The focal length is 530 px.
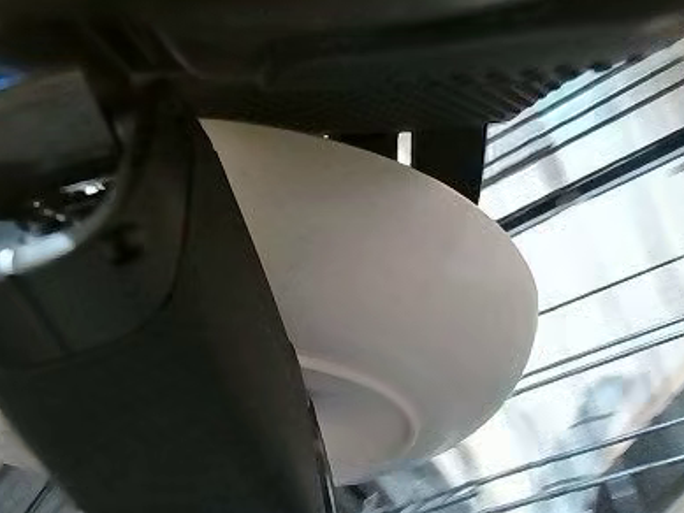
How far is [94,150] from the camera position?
0.167ft

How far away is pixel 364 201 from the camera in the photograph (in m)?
0.103

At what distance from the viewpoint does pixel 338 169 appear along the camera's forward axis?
102 mm

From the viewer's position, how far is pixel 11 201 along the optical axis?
0.169 feet

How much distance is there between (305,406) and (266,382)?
1.7 cm

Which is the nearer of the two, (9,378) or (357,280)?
(9,378)

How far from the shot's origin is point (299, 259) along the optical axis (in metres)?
0.098

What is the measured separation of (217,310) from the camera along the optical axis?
57mm

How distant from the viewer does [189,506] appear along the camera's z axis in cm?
6.6

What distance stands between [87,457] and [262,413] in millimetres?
21

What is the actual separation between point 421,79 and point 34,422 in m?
0.059

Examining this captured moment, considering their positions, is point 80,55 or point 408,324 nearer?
point 80,55

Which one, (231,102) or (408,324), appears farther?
(408,324)

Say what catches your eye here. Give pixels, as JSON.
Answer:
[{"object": "plate", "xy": [403, 320]}]

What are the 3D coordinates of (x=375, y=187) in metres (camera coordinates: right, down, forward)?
(0.006, -0.013, 0.104)

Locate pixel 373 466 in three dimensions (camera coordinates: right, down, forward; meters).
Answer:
(0.009, 0.055, 0.135)

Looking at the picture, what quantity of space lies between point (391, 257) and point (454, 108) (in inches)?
1.32

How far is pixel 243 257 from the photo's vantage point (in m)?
0.065
